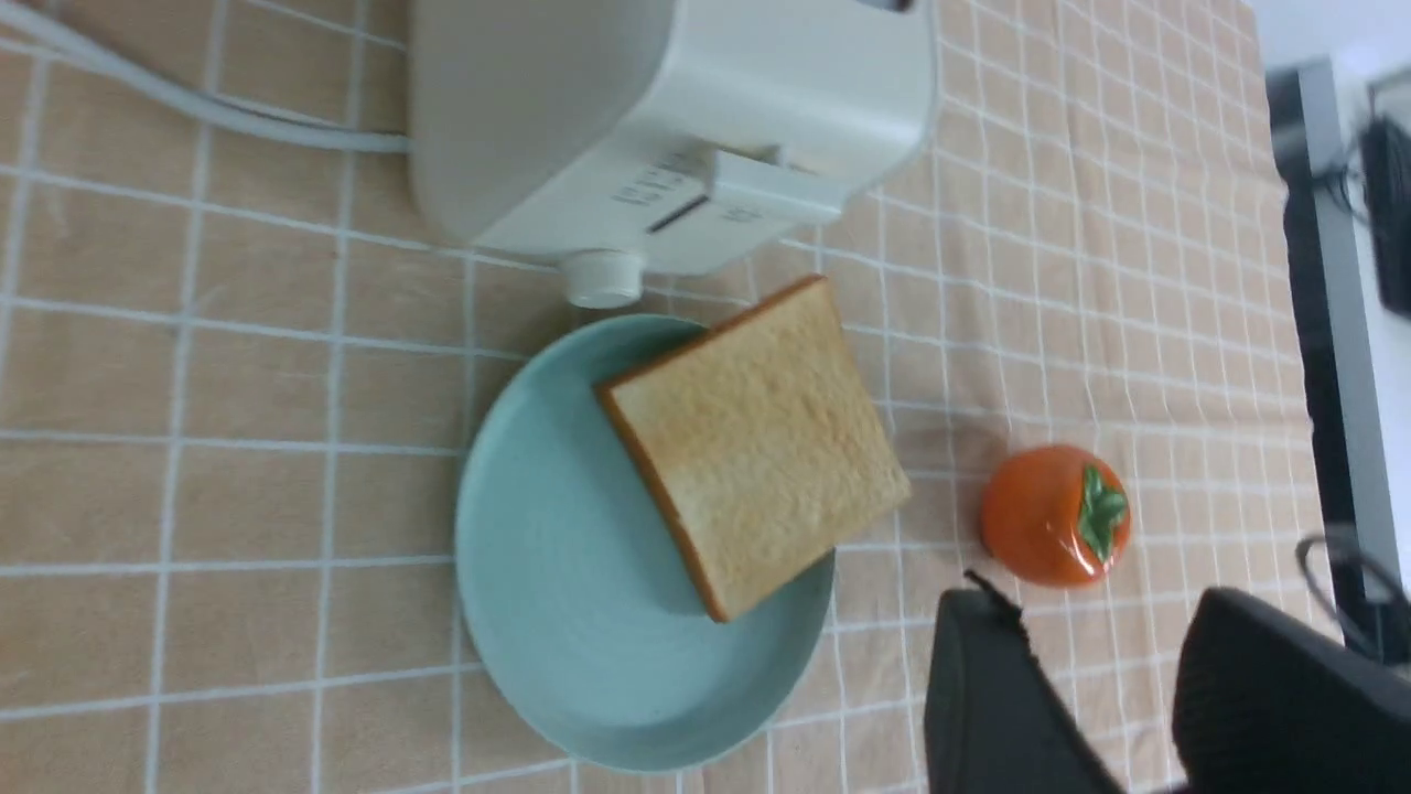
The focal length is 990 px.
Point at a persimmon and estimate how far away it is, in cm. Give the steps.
Location: (1055, 516)
Opposite edges: (981, 516), (1130, 516)
Apparent size = 1130 − 981 = 149 px
Actual size ≈ 7.7 cm
Distance = focal length × actual size ÷ apparent size = 990 × 7.7 ÷ 149 = 51.2 cm
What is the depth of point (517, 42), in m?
0.31
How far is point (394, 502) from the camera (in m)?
0.36
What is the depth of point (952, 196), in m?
0.61
